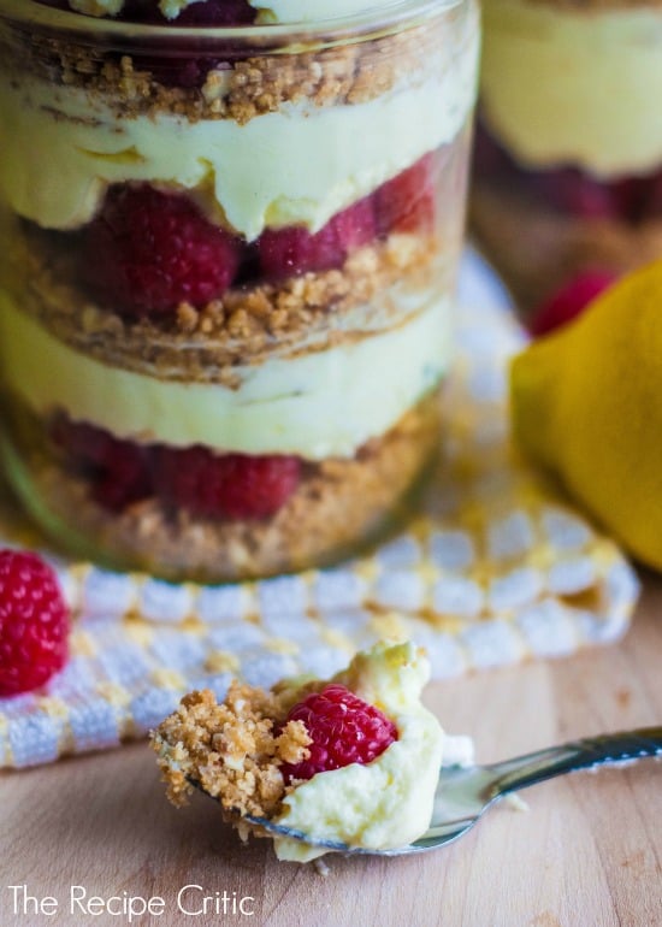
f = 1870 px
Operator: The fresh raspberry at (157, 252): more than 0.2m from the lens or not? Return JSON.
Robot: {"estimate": true}
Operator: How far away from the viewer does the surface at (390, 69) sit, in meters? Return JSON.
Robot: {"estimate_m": 0.284}
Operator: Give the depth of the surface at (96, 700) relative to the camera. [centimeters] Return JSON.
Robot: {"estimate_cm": 29.7}
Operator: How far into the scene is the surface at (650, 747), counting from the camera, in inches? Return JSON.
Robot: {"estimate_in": 11.5}
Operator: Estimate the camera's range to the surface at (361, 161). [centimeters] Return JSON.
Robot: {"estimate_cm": 28.8}
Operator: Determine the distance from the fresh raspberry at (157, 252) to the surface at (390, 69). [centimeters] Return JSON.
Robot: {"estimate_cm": 4.5}
